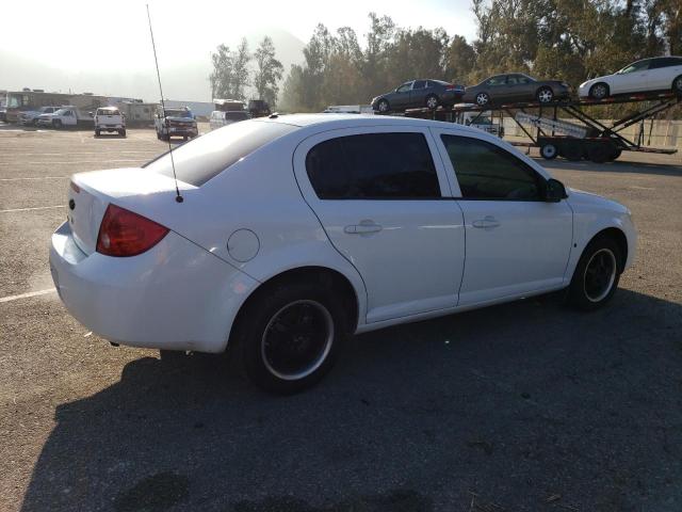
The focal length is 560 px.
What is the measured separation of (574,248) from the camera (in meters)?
4.61

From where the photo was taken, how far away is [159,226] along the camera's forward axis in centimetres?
285

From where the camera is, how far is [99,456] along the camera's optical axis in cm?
273

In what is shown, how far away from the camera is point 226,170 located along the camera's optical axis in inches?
124

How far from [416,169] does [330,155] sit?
25.7 inches

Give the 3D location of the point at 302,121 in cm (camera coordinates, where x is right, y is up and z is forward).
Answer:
(-25, 87, 363)

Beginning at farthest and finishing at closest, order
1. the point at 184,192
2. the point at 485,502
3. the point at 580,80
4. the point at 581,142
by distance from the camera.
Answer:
the point at 580,80
the point at 581,142
the point at 184,192
the point at 485,502

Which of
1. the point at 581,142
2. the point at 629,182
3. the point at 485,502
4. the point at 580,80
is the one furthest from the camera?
the point at 580,80

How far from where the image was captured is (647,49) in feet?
146

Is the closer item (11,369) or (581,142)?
(11,369)

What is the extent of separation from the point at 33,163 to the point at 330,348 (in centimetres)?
1604

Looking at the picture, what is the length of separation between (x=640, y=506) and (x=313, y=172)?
2.33 meters

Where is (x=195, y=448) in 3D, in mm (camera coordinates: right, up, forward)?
(-727, -961, 2818)

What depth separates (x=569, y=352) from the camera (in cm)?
409

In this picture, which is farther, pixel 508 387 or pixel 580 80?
pixel 580 80

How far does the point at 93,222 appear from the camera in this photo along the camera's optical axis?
10.1ft

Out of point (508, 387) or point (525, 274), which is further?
point (525, 274)

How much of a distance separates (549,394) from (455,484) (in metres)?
1.16

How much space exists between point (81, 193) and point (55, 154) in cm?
1918

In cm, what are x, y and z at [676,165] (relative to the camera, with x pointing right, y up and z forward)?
(1345, 361, 2262)

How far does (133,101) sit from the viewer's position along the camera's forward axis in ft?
189

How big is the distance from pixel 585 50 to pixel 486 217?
59641 mm

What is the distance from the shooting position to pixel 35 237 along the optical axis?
7035mm
